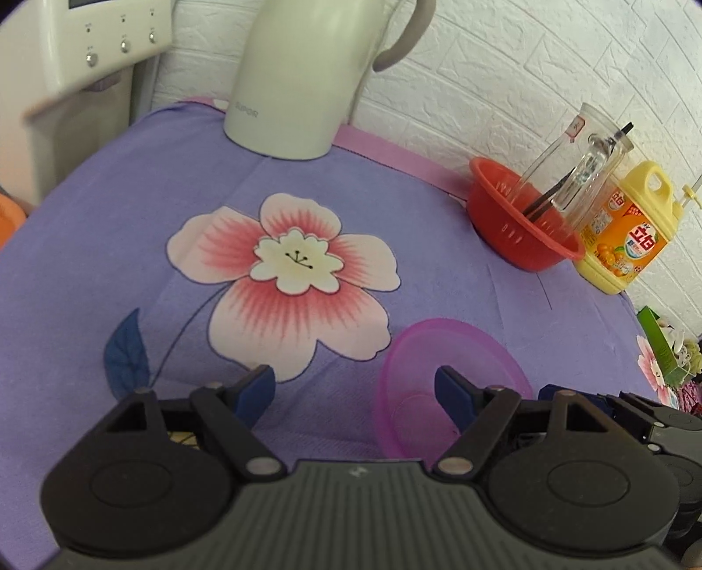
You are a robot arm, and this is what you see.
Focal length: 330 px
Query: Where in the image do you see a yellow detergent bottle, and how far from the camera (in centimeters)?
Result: x=627, y=232, 38 cm
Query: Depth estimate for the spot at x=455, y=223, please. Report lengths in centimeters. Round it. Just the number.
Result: 36
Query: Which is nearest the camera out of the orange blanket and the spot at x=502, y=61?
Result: not in view
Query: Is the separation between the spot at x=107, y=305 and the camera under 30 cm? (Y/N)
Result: Y
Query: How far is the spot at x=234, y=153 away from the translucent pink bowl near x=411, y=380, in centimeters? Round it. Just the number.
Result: 26
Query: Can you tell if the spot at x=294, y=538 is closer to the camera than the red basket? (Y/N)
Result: Y
